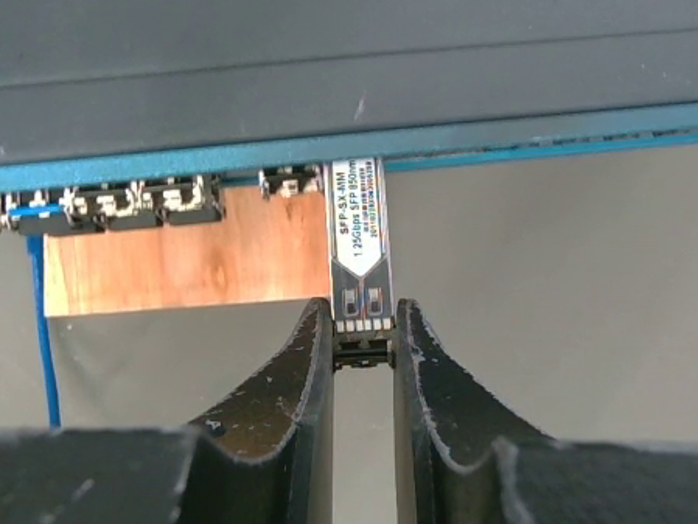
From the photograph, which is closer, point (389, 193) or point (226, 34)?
point (226, 34)

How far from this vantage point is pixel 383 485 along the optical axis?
419 millimetres

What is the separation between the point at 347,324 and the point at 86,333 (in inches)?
13.40

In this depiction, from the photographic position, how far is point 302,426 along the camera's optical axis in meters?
0.08

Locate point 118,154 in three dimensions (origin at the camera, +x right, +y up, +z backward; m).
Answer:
(-0.047, 0.022, -0.125)

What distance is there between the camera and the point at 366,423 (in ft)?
1.38

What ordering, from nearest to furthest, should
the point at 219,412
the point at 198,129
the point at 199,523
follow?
the point at 199,523, the point at 219,412, the point at 198,129

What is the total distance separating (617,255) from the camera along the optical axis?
43.4 cm

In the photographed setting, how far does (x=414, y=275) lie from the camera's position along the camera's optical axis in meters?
0.43

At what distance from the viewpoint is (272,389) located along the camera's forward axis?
92 millimetres

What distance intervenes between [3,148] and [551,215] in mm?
378

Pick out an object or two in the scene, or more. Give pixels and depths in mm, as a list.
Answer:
- plug (359, 238): 130 mm

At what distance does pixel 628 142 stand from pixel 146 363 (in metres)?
0.35

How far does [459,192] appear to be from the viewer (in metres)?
0.43

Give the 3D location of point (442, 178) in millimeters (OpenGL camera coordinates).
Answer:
(68, 61, -434)

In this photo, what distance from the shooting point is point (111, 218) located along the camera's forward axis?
145mm

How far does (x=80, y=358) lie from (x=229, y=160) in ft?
1.12
